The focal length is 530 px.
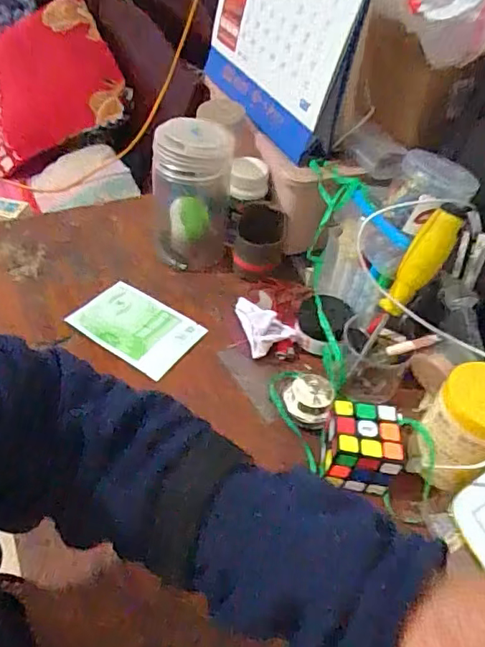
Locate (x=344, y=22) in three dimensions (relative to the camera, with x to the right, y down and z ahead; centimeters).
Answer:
(9.8, -29.1, 52.0)

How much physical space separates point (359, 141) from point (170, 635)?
1.688 ft

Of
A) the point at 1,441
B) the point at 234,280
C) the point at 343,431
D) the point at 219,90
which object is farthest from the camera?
the point at 219,90

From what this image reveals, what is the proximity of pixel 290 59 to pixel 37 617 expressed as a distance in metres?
0.582

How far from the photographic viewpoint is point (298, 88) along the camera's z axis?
0.584 meters

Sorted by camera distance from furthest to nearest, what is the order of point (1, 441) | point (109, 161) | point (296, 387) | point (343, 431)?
1. point (109, 161)
2. point (296, 387)
3. point (343, 431)
4. point (1, 441)

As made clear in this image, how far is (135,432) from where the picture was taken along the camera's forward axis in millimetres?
255

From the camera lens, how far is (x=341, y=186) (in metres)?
0.560

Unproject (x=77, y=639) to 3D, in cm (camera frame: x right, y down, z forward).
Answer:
(-11.6, 22.1, 36.4)

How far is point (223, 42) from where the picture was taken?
27.72 inches

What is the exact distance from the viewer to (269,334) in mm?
557

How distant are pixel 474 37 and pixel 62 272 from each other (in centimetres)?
49.9

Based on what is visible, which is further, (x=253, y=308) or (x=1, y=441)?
(x=253, y=308)

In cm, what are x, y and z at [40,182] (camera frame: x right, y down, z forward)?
(-53.7, -37.5, 138.2)

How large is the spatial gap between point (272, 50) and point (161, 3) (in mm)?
1124

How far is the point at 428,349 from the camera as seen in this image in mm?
503

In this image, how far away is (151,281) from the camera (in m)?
0.629

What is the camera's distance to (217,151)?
1.801 feet

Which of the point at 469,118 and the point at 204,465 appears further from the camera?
the point at 469,118

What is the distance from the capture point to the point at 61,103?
169.3cm

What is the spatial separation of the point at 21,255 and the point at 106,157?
30.90 inches

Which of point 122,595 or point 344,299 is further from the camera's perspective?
point 344,299

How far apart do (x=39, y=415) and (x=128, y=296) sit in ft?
1.212
